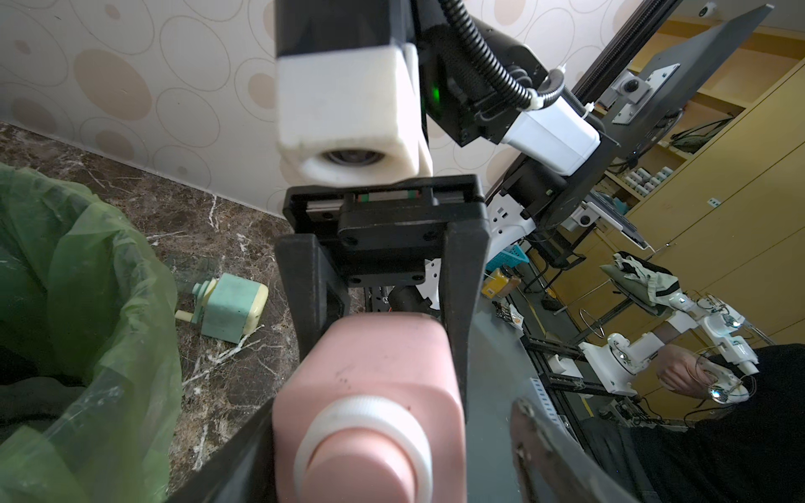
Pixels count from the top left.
1. Report fingertip-to-green bag seen at column 88, row 289 range.
1) 52.4 centimeters
2) 11.3 centimeters
3) 5.2 centimeters
4) 24.3 centimeters
4
